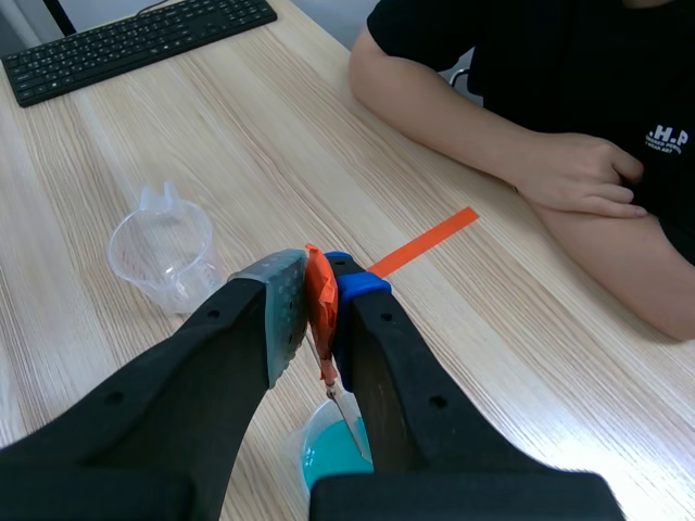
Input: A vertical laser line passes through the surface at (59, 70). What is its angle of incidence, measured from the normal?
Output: 3 degrees
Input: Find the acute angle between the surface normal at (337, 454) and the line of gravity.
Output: 6 degrees
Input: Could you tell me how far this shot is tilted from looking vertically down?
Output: 30 degrees
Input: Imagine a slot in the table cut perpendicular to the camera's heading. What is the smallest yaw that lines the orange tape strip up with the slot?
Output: 34 degrees
